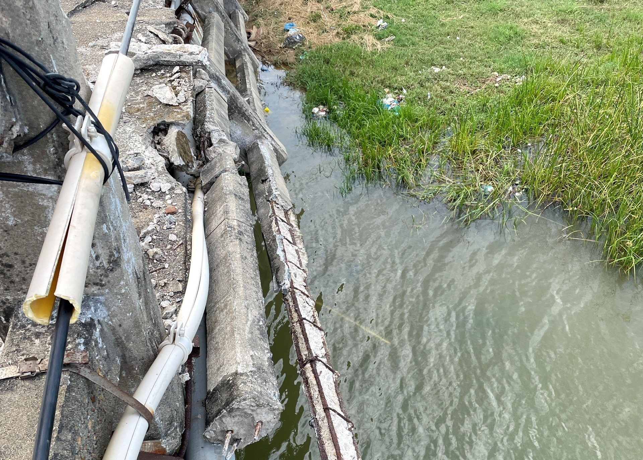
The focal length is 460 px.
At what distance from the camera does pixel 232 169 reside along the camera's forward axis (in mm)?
3215

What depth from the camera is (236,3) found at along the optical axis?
7852 mm

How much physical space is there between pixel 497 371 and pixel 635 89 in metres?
3.59

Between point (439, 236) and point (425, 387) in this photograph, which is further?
point (439, 236)

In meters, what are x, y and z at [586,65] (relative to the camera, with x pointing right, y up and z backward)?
(3.28, 2.03, -5.71)

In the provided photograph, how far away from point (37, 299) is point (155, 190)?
2078 millimetres

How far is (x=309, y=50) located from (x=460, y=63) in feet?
7.83

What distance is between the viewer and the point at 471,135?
4918mm

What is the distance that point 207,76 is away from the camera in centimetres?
407

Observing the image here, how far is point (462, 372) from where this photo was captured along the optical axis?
3.23 meters

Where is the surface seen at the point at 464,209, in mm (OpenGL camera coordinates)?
(1359, 199, -4398)

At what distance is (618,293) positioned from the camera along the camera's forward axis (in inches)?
143

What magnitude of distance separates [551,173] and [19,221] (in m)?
4.28

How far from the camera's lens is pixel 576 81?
211 inches

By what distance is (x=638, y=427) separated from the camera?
2.89 metres

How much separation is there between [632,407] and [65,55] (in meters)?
3.60

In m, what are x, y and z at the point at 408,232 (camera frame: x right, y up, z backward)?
(0.80, -0.02, -4.27)

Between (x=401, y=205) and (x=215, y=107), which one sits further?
(x=401, y=205)

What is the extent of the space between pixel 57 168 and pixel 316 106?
5.08 m

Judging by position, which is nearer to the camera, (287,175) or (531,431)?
(531,431)

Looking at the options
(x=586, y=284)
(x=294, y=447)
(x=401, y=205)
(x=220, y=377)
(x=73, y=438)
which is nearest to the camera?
(x=73, y=438)

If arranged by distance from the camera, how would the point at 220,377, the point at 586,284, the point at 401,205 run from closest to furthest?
the point at 220,377 → the point at 586,284 → the point at 401,205

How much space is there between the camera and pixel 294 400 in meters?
3.12
